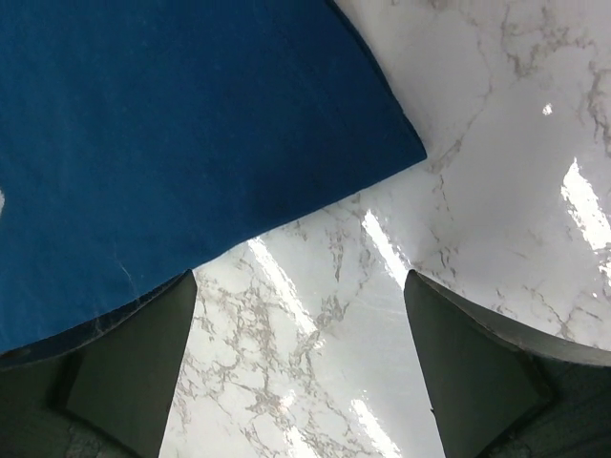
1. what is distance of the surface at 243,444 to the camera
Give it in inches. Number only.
10.3
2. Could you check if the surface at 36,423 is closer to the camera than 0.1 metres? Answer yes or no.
Yes
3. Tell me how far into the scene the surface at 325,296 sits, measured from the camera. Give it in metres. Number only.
0.183
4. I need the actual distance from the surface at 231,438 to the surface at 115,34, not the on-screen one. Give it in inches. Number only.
10.3
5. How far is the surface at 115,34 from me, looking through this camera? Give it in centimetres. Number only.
17.6
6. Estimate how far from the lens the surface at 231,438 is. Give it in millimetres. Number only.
266
